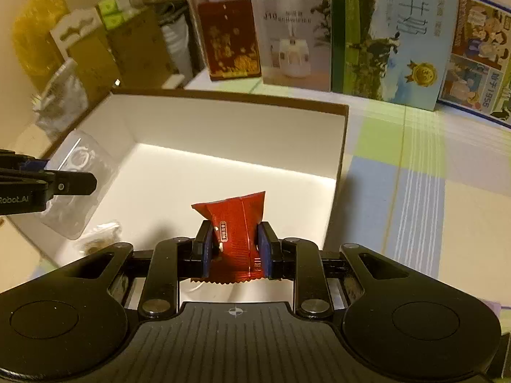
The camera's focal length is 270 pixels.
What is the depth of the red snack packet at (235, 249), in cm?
14.1
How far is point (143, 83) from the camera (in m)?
1.142
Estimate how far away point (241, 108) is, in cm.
31.0
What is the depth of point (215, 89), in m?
0.535
